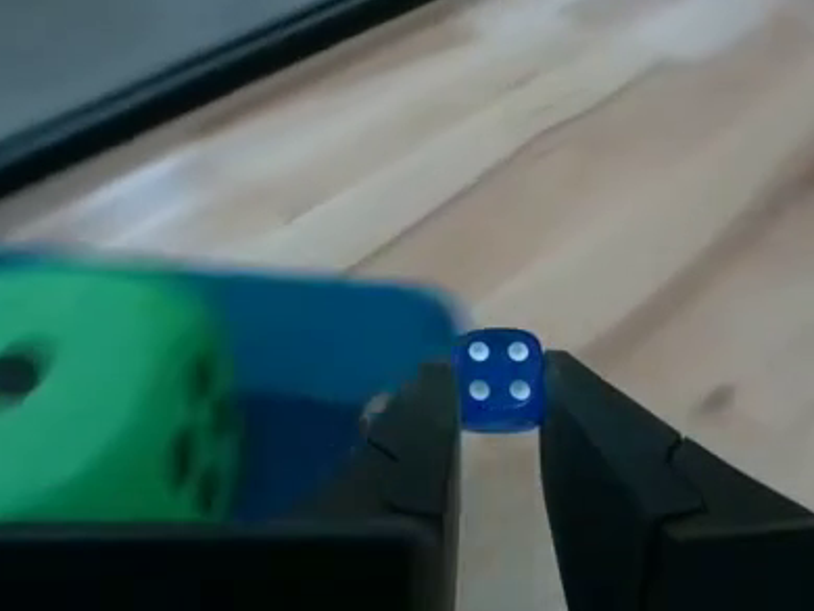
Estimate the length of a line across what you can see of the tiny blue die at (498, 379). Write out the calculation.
True size ≈ 1.5 cm
Edge pixels: (498, 330), (498, 432)
Size in the image = 432 - 330 = 102 px
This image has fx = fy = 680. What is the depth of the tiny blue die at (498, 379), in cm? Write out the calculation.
Distance = focal length × true size / size in the image = 680 × 1.5 / 102 = 10.0 cm
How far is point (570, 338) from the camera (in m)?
0.276
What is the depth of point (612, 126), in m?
0.352
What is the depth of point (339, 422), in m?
0.253
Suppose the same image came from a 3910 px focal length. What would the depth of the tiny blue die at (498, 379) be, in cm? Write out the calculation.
Distance = focal length × true size / size in the image = 3910 × 1.5 / 102 = 57.5 cm
